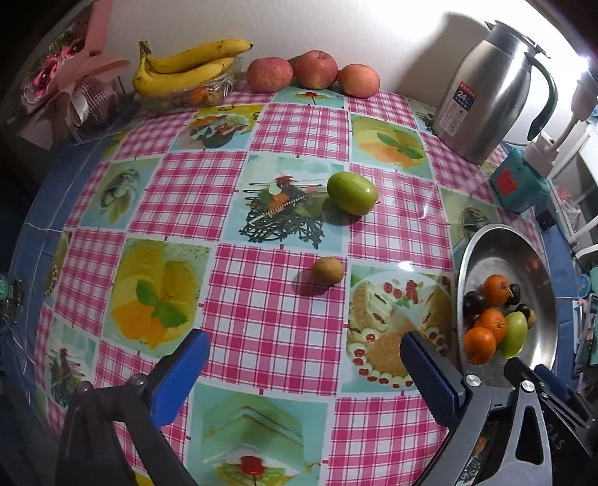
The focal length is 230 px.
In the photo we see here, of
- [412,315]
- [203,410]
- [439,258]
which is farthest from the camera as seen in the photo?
[439,258]

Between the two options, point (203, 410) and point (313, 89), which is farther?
point (313, 89)

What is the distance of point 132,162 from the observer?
24.2cm

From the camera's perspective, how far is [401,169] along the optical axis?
0.827 ft

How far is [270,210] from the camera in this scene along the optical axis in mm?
221

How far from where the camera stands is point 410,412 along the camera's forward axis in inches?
6.18

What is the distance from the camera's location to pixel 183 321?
178mm

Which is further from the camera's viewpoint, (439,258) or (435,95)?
(435,95)

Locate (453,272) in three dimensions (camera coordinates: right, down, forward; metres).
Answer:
(0.161, 0.010, 0.208)

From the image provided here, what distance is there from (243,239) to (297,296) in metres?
0.073

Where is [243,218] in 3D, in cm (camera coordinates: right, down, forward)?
(-5.9, -4.4, 21.7)

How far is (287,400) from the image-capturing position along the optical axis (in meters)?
0.160

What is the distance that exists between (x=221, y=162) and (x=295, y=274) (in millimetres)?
164

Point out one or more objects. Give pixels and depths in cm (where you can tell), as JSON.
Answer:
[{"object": "round green fruit", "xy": [351, 193], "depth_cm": 19.6}, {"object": "small brown fruit", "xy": [327, 271], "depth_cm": 17.8}, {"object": "steel jug", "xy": [486, 94]}, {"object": "teal box", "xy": [520, 183]}]

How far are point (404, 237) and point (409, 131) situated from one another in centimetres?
20.3

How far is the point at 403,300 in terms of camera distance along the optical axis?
195mm

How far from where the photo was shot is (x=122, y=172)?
23.6 cm

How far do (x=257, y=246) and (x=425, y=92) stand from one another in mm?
449
